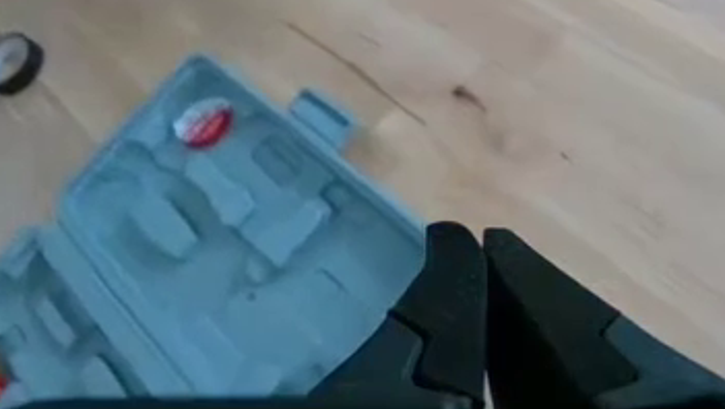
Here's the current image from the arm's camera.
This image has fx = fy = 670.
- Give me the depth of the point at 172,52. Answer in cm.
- 43.4 centimeters
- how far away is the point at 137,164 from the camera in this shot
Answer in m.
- 0.394 meters
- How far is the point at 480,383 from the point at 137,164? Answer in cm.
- 36.2 centimeters
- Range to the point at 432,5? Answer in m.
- 0.379 meters
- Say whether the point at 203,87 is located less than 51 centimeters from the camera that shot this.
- yep
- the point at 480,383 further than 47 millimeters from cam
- yep
